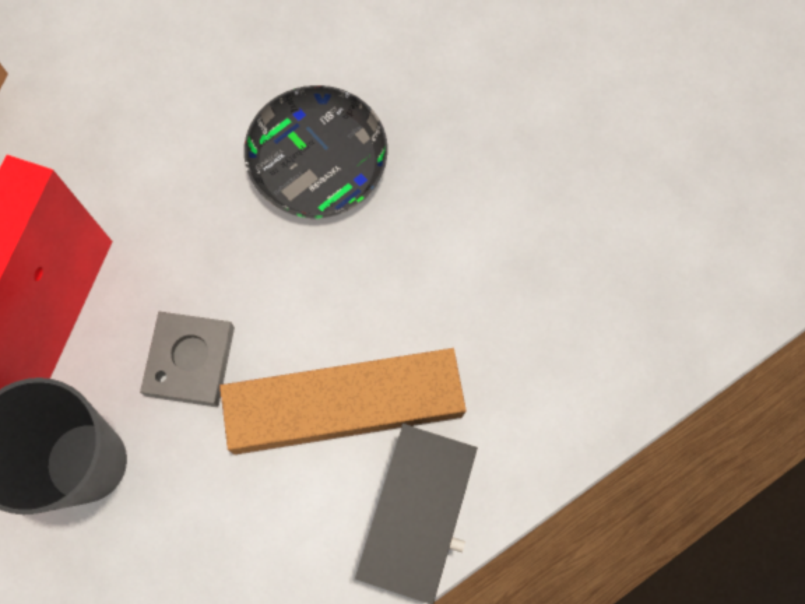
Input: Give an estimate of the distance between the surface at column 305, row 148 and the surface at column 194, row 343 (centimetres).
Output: 18
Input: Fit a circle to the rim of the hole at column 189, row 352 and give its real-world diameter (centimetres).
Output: 3
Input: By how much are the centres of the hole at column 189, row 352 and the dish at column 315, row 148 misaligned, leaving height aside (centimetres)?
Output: 19
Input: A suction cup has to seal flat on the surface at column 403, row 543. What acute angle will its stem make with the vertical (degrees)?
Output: 0
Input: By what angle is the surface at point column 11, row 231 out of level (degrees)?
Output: 0
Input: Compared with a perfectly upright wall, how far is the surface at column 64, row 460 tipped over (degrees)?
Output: 90
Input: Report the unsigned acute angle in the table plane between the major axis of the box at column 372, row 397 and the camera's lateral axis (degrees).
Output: 10
